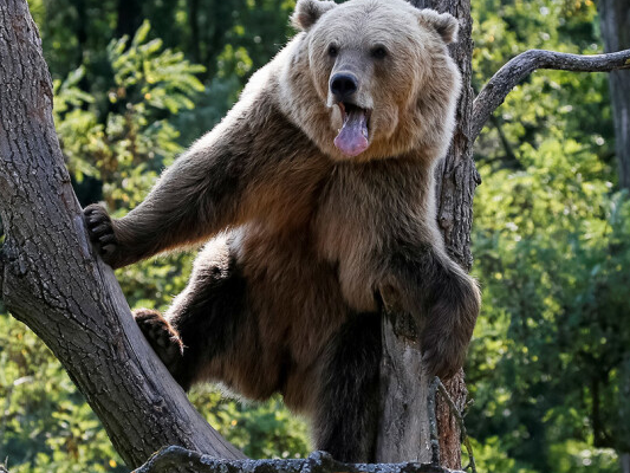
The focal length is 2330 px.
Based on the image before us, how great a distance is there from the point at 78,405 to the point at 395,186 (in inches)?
470

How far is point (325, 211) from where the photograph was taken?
10.2 metres

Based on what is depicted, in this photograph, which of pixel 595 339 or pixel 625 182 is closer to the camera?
pixel 595 339

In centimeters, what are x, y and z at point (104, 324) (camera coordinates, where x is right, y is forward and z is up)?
(-73, 809, -31)

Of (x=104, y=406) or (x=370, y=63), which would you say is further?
(x=370, y=63)

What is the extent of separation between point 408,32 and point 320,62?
1.46 feet

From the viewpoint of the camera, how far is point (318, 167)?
10141 millimetres

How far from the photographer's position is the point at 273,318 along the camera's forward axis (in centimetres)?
1069

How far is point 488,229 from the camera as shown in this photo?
27.4 metres

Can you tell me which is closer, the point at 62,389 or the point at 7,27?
the point at 7,27

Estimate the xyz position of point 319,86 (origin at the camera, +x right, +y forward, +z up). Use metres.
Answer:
(0.02, 9.74, 0.63)

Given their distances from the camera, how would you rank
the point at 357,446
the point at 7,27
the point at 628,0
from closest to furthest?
the point at 7,27 < the point at 357,446 < the point at 628,0

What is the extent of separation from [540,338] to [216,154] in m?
12.1

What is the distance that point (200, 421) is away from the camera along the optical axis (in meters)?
8.53

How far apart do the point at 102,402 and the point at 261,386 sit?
9.70ft

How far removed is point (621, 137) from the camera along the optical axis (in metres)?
30.6

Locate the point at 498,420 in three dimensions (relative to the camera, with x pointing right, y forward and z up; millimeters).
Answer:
(1878, 23865, -1884)

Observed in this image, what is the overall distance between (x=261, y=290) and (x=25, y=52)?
9.09 ft

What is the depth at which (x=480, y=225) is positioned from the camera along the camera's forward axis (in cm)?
2729

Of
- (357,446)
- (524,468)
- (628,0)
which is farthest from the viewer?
(628,0)

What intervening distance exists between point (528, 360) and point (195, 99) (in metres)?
16.1

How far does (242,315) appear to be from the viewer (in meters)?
10.8

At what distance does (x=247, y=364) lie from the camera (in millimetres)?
10810
